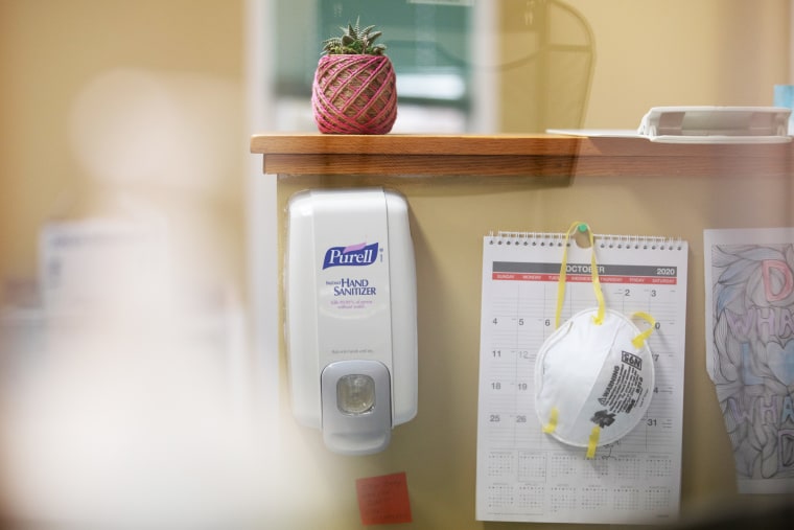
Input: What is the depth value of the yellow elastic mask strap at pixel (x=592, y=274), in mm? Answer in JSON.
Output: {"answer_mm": 1318}
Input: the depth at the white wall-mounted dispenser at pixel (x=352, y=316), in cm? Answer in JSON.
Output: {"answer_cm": 124.8}
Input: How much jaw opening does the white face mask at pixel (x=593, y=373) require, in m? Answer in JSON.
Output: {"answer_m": 0.120}
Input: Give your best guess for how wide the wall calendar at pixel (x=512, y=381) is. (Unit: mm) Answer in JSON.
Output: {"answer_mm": 208}
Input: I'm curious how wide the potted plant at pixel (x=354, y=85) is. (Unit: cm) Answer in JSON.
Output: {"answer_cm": 8.2}
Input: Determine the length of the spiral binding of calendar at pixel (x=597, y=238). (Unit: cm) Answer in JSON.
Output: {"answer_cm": 20.1}
